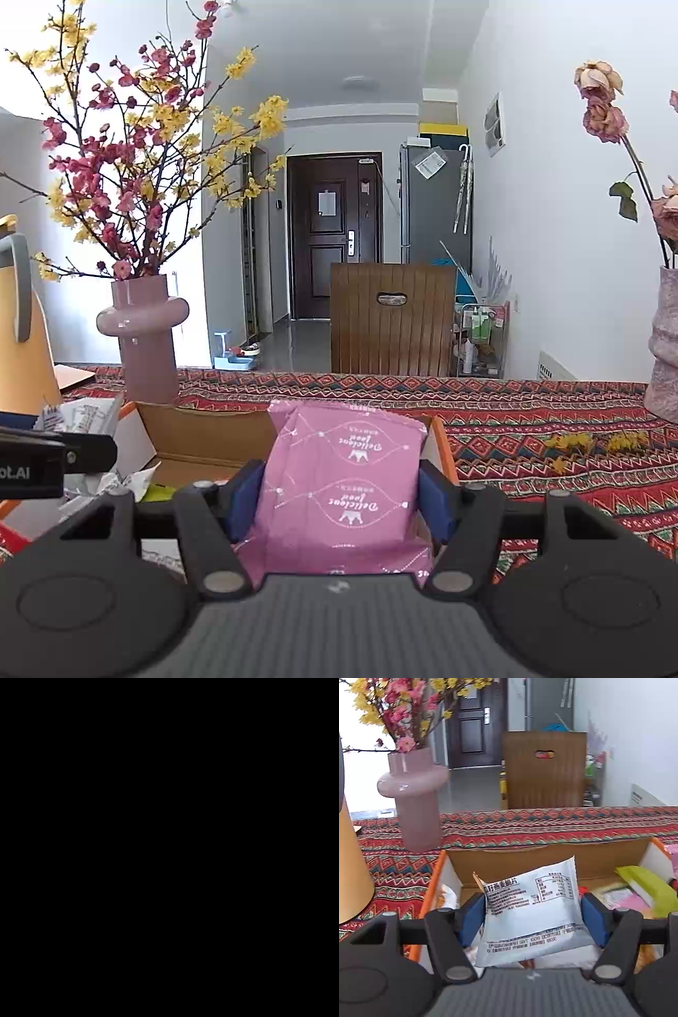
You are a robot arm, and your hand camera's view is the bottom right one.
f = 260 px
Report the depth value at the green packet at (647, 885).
27.8 cm
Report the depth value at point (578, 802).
120.0 cm
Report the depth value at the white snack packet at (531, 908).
14.2 cm
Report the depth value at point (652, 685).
102.7 cm
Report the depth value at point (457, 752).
449.1 cm
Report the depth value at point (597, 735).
199.7 cm
